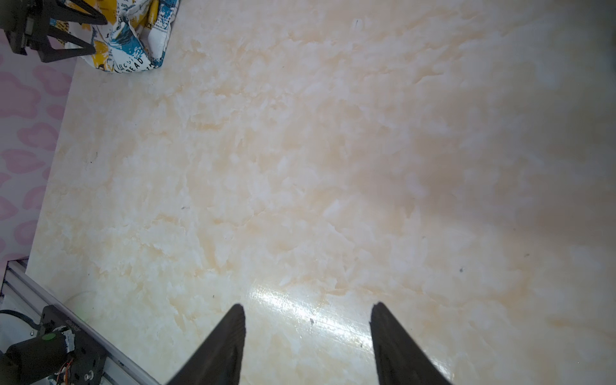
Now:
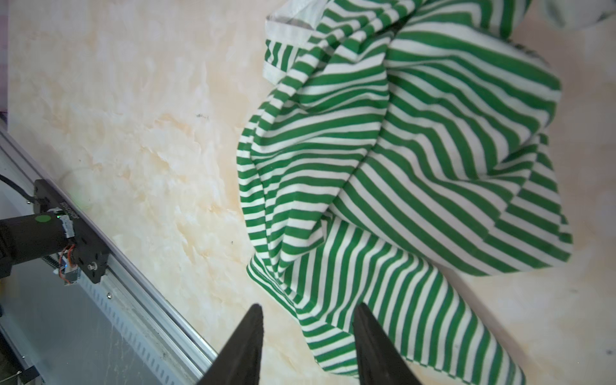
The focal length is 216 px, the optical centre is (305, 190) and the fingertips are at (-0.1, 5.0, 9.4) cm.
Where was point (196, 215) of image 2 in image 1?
[184, 284]
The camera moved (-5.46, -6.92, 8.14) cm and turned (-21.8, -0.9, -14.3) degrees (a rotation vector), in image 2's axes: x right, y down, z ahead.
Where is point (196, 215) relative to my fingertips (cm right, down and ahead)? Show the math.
Match in image 1: (184, 284)
Lens distortion: small, but non-square pixels can throw off triangulation
Estimated depth ≈ 24.8 cm
Right of the camera ≈ -12.6 cm
Down from the camera ≈ 2.6 cm
Offset = (right, down, depth) - fingertips = (-12.6, 2.6, 24.8) - (-0.1, 5.0, 9.4) = (-12.5, -2.4, 15.4) cm
Between the fingers? no
